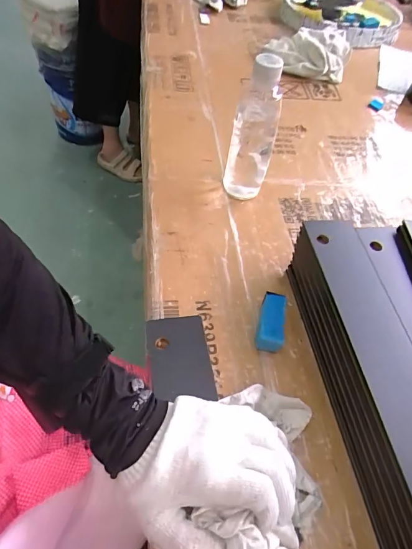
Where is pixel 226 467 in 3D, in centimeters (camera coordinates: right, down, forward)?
(1.5, 14.4, 28.0)

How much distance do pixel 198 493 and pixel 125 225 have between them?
4.296ft

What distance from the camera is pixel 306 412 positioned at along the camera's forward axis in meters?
0.37

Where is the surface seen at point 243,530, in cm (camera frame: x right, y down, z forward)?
(2.7, 18.5, 27.2)

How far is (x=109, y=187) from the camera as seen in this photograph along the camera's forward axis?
1581mm

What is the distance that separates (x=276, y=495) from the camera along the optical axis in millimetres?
281

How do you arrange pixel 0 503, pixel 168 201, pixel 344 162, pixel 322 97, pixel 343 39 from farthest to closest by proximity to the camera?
pixel 343 39
pixel 322 97
pixel 344 162
pixel 168 201
pixel 0 503

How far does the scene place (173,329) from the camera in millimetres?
411

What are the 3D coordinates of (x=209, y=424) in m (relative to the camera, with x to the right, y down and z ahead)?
(0.003, 0.124, 0.309)

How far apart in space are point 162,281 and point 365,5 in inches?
32.64

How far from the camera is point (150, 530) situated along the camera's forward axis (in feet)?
0.88

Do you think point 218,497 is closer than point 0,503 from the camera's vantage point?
Yes

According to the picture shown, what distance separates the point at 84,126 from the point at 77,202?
315mm

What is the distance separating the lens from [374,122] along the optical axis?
0.68m

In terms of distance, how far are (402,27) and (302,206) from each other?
60.3 cm

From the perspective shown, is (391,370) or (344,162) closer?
(391,370)

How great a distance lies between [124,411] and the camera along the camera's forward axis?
11.88 inches

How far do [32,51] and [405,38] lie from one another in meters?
1.28

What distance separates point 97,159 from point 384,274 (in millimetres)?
1458

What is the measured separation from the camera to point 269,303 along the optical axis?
0.42m

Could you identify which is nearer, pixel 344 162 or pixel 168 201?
pixel 168 201

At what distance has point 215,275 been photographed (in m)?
0.47

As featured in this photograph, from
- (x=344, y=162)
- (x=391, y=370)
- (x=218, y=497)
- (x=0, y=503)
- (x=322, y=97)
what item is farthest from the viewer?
(x=322, y=97)
